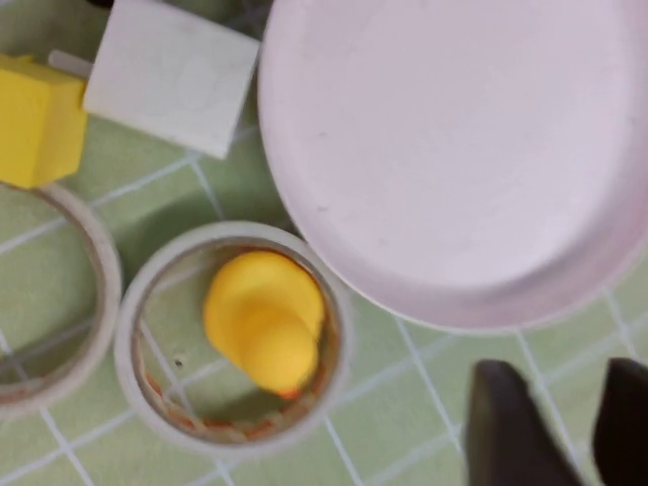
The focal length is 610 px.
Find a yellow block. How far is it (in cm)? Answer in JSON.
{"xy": [35, 122], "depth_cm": 21.0}
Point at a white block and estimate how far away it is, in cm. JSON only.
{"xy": [173, 76], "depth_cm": 24.6}
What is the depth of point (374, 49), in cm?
27.5
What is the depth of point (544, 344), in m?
0.317
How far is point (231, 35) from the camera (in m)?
0.251
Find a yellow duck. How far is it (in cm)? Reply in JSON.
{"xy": [263, 319], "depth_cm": 24.5}
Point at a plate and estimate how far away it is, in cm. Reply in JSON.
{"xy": [455, 151], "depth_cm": 28.8}
